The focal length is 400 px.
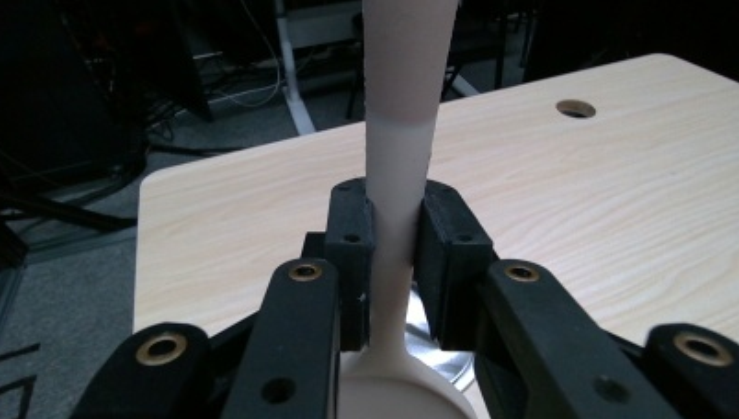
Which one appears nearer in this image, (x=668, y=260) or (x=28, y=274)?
(x=668, y=260)

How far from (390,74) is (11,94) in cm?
152.5

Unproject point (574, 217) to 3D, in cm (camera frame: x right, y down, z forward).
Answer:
(20.0, 0.8, 39.2)

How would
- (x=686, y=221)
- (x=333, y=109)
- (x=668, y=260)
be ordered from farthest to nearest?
(x=333, y=109)
(x=686, y=221)
(x=668, y=260)

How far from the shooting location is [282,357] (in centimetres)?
5.4

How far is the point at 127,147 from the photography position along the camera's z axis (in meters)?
1.411

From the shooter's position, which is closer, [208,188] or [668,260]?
[668,260]

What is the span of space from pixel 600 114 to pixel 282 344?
1.907 feet

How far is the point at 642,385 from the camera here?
0.051 meters

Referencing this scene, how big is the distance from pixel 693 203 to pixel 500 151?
0.641 ft

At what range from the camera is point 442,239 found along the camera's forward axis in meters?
0.081

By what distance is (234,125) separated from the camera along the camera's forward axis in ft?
5.479

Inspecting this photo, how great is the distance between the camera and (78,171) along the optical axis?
1.336 metres

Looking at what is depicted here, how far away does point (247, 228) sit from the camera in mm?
394

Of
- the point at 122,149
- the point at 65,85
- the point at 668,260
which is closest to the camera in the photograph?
the point at 668,260

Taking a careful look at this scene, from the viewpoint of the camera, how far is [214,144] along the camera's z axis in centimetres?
158.0

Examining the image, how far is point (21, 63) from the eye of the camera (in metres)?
1.120

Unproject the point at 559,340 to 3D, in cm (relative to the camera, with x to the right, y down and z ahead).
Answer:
(2.8, 1.9, 5.8)

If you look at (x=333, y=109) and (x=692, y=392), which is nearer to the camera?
(x=692, y=392)

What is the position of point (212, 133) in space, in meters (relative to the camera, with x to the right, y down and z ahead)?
(-0.649, -0.314, 1.636)

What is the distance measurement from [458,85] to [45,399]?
1.847 metres

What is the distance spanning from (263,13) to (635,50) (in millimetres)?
1489

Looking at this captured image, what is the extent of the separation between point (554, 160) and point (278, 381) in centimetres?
46.8
